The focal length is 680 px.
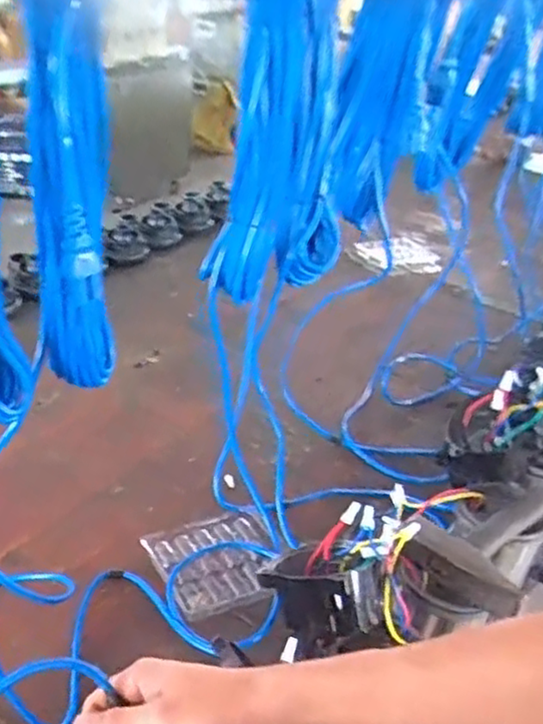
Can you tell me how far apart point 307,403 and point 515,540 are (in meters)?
0.649

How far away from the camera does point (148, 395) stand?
4.003 ft

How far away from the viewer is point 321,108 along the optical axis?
78.5 cm

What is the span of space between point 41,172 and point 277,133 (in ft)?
0.983

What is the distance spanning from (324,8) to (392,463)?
627 mm

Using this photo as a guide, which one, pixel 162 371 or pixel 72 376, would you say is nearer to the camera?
pixel 72 376

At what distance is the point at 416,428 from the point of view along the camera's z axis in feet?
4.267

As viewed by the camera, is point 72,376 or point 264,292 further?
point 264,292

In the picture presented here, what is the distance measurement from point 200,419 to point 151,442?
10.5 cm

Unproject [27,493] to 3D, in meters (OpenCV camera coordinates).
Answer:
(-0.379, 0.203, 0.990)

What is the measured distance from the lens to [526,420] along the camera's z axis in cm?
84.2

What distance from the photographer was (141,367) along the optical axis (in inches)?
50.88

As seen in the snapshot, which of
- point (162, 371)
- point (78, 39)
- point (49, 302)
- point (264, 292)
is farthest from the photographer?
point (162, 371)

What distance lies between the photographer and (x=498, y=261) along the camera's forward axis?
195.1 cm

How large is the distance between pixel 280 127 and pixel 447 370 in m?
0.730

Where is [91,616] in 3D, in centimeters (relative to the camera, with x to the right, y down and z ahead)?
(-21.9, 31.4, 77.2)

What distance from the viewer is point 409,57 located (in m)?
0.935

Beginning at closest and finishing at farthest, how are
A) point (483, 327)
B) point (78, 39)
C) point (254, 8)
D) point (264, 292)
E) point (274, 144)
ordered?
point (78, 39) → point (254, 8) → point (274, 144) → point (264, 292) → point (483, 327)

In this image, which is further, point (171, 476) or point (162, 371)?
point (162, 371)

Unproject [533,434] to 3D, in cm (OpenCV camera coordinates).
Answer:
(28.7, 9.3, 84.2)

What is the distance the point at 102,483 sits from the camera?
41.37 inches

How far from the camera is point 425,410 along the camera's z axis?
4.215 ft

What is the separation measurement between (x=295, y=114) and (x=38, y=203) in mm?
327
